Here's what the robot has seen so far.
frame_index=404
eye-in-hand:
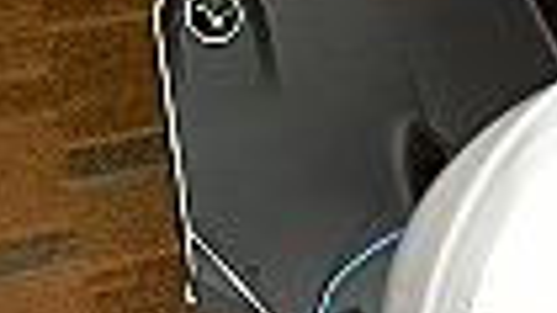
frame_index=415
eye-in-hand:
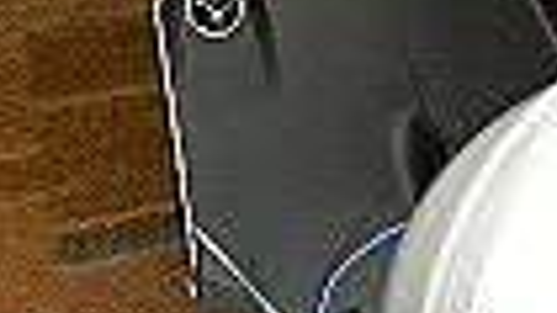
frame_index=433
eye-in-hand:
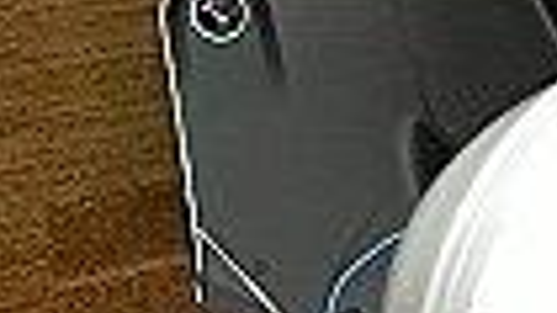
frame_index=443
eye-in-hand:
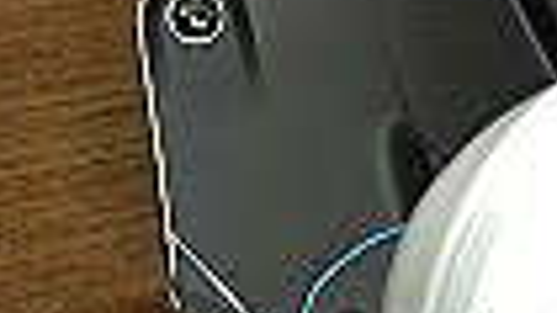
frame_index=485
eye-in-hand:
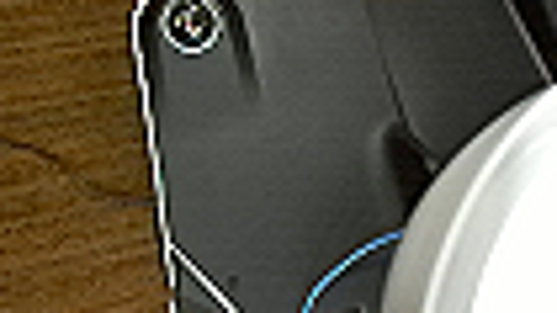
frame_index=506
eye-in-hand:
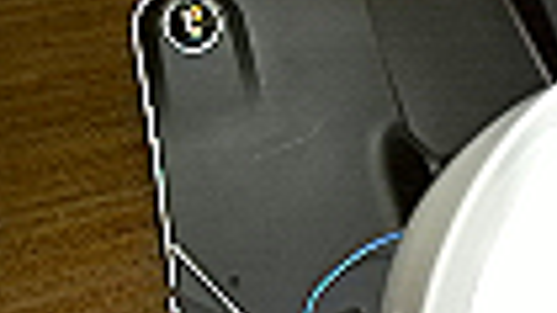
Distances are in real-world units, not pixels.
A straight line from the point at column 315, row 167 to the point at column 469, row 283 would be 29.6 cm long.
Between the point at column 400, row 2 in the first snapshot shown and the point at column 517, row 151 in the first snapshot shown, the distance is 43.0 cm.
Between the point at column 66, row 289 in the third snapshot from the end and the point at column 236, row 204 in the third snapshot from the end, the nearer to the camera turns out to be the point at column 236, row 204 in the third snapshot from the end.
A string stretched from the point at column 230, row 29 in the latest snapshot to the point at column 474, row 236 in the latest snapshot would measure 36.6 cm.
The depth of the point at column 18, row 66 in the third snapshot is 67.4 cm.
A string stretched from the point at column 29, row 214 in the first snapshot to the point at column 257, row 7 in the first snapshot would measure 42.8 cm.
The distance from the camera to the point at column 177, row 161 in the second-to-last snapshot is 42.3 cm.
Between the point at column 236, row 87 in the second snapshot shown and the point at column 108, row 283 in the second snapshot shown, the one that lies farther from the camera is the point at column 108, row 283 in the second snapshot shown.
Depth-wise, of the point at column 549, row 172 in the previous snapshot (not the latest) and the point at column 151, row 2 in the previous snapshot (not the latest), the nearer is the point at column 549, row 172 in the previous snapshot (not the latest).
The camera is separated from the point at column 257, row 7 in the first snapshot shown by 45.9 cm.
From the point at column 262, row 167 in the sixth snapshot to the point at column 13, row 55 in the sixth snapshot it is 45.6 cm.
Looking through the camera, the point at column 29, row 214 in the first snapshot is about 65.9 cm away.
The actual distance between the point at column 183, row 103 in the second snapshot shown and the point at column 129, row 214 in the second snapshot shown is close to 35.1 cm.
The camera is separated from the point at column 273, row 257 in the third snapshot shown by 40.6 cm.
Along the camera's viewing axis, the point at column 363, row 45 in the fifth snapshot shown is 45.8 cm out.
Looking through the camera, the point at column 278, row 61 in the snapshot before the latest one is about 45.0 cm away.
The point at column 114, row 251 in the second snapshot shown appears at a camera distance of 72.6 cm.
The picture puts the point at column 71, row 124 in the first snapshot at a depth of 67.6 cm.
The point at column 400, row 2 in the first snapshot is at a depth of 51.6 cm.
